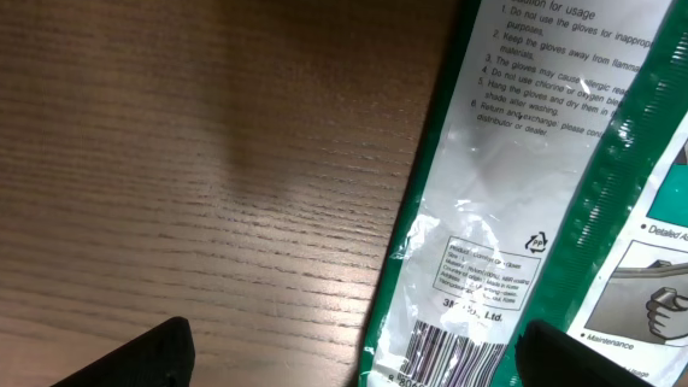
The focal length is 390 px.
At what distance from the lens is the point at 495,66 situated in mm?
119

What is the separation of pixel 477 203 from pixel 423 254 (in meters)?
0.028

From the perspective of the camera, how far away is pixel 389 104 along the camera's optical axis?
13.4 cm

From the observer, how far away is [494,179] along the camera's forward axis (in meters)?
0.131

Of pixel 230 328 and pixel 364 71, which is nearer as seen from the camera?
pixel 364 71

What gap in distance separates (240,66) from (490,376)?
15.1 cm

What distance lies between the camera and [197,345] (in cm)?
16.6

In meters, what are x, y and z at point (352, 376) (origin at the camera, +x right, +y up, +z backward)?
(0.004, -0.081, -0.171)

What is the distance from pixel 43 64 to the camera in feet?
0.424

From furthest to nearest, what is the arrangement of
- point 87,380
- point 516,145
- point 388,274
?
point 388,274 > point 516,145 > point 87,380

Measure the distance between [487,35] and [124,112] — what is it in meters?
0.120

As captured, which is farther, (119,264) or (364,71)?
(119,264)

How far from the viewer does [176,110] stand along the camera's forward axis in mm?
134

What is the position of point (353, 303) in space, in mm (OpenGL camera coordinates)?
(4, -45, -159)

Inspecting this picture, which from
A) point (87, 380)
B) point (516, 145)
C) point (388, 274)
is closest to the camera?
point (87, 380)

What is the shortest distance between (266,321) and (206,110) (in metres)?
0.087

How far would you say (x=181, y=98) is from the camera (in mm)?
133

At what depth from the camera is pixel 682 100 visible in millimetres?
117

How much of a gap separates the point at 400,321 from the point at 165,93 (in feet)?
0.391

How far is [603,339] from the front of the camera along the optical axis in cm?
14.7

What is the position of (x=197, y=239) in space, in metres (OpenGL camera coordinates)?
(-0.056, -0.017, -0.150)

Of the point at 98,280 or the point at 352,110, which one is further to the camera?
the point at 98,280

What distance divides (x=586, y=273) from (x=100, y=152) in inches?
7.04
